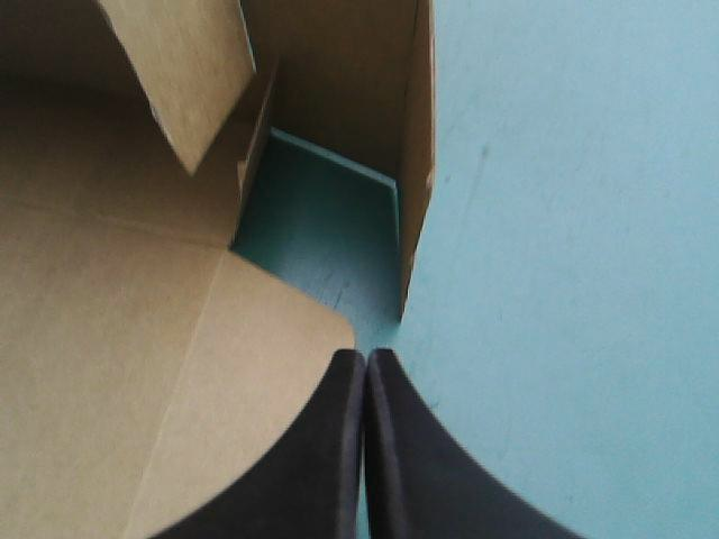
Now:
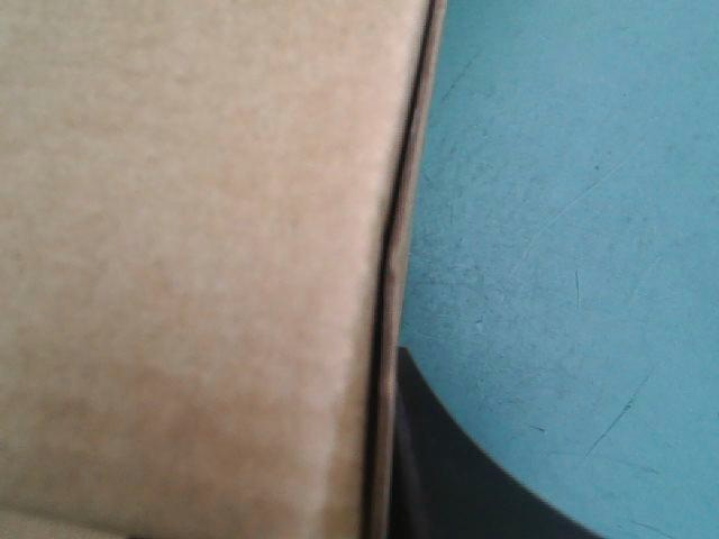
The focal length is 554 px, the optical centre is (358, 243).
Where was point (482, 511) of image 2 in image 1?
on the gripper
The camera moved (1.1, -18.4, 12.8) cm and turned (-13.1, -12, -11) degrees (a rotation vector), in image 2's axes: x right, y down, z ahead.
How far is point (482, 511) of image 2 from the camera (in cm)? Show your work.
In image 1: it moves with the camera, so can't triangulate
Depth by eye ≈ 6.5 cm
